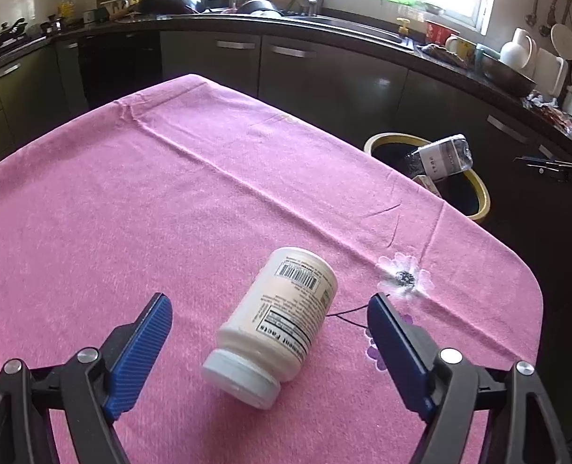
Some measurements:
What is the distance between the camera and the point at (269, 230)?
[A] 15.9 inches
[B] 5.1 inches
[C] 2.9 inches
[D] 9.0 inches
D
Distance, the point at (177, 136) to the point at (165, 395)?
[A] 22.3 inches
[B] 11.0 inches
B
Straight-line distance, the point at (269, 230) to the point at (179, 269)?
[A] 3.0 inches
[B] 1.6 inches
A
